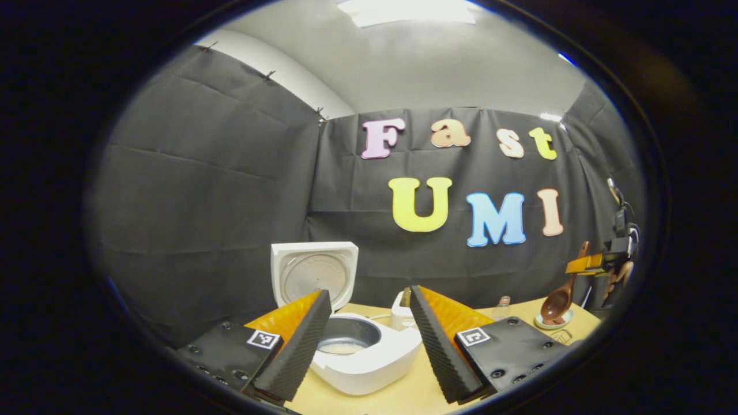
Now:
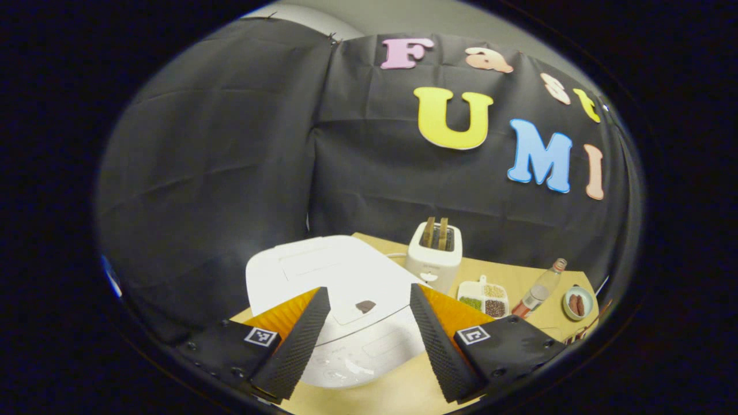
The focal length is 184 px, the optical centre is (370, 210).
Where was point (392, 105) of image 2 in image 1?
[371, 198]
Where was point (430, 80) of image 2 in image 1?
[401, 169]
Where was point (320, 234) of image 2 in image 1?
hidden
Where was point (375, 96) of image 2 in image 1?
[357, 189]
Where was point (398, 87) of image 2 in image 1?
[376, 178]
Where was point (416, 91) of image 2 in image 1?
[390, 183]
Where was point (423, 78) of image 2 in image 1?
[396, 167]
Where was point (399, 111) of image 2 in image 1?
[377, 203]
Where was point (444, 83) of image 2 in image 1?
[412, 171]
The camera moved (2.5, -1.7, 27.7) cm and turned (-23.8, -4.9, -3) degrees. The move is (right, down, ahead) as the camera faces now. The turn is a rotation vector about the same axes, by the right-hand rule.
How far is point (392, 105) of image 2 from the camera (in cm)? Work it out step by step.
Same point in image 1: (371, 198)
Lens distortion: too large to triangulate
Depth ≈ 67.6 cm
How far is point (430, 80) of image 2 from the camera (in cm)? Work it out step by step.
Same point in image 1: (401, 169)
Lens distortion: too large to triangulate
Depth ≈ 57.9 cm
